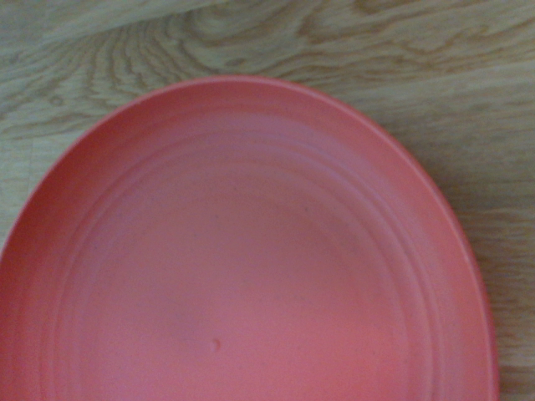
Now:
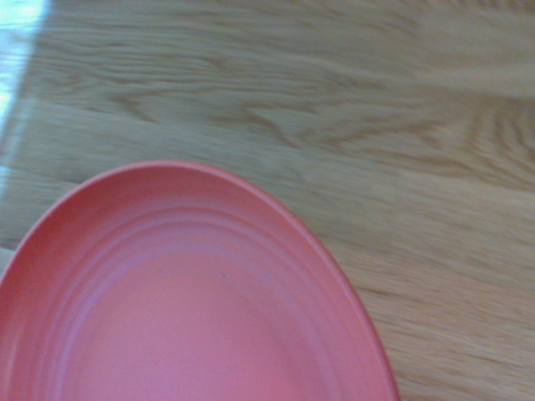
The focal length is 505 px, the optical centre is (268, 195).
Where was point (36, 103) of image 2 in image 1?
out of view
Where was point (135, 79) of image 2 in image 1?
out of view
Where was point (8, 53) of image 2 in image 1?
out of view
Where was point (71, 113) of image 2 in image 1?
out of view
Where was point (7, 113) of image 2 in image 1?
out of view
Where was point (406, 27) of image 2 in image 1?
out of view
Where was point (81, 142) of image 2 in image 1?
out of view
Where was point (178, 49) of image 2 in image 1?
out of view
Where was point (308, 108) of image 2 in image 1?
out of view
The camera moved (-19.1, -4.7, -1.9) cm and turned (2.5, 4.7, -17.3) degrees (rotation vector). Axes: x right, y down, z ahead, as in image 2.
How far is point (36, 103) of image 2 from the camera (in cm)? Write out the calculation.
Match in image 1: out of view, so can't triangulate
Depth: about 36.3 cm
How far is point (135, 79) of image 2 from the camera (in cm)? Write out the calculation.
Match in image 1: out of view, so can't triangulate
Depth: about 34.8 cm
